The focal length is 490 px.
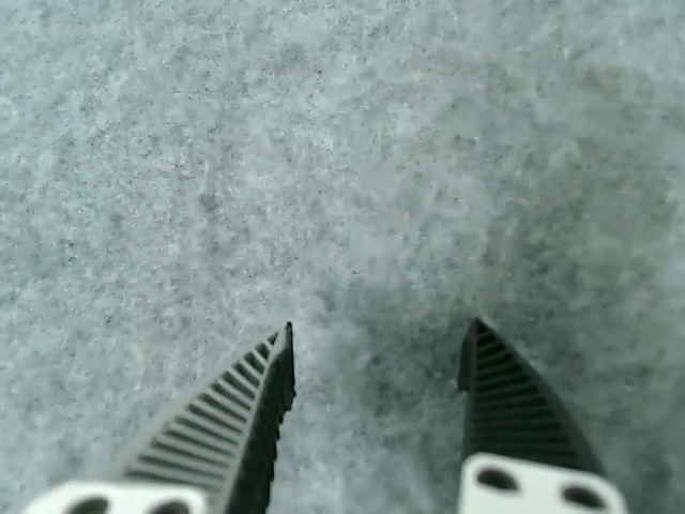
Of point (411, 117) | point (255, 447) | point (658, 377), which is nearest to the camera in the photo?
point (255, 447)

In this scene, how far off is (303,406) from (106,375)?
6.9 centimetres

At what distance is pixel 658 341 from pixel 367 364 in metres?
0.08

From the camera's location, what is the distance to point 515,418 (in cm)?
8.9

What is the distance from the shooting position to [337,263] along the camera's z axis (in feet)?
0.52

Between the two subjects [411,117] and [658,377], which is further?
[411,117]

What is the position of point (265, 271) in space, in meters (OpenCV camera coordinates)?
(-0.022, 0.007, 0.163)

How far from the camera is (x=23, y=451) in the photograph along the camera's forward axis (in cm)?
16.8

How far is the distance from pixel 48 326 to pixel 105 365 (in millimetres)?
27

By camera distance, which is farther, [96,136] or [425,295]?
[96,136]

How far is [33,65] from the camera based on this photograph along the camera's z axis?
7.64 inches

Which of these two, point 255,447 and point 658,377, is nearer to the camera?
point 255,447

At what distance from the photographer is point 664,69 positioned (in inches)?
6.07

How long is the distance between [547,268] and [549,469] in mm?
87

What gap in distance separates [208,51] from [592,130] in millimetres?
136

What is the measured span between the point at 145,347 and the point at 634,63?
0.19m

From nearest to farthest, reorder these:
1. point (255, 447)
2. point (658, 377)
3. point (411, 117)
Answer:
point (255, 447) → point (658, 377) → point (411, 117)

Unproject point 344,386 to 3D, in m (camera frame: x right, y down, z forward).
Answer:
(0.004, 0.042, 0.153)

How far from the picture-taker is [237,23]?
181 mm

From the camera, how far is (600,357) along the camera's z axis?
5.59 inches

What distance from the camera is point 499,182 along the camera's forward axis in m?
0.15

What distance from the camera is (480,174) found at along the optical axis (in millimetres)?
157

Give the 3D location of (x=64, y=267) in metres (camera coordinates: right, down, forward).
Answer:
(-0.096, 0.006, 0.176)
